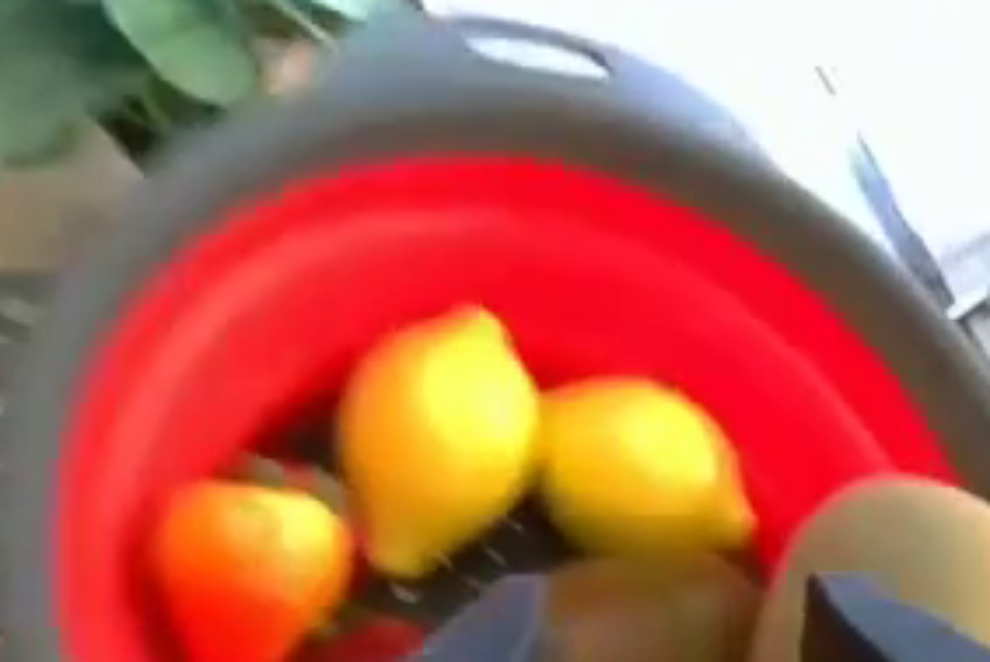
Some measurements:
depth reading for the orange-red fruit @ column 243, row 565: 19.6 centimeters
the orange-red fruit @ column 243, row 565_width: 3.4 centimeters
